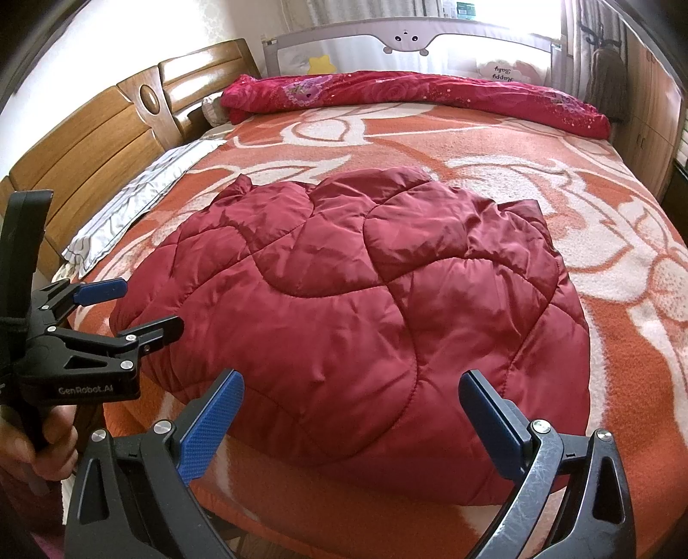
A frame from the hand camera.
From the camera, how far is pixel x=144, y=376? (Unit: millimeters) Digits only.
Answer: 267
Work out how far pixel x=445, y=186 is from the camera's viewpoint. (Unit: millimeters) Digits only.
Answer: 257
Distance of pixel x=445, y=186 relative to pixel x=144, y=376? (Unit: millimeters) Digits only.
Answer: 446
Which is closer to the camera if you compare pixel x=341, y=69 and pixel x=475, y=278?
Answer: pixel x=475, y=278
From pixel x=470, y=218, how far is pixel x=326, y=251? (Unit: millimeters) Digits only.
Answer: 133
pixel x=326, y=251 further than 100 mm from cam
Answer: yes
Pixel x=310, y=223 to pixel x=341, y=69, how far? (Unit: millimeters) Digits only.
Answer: 1666
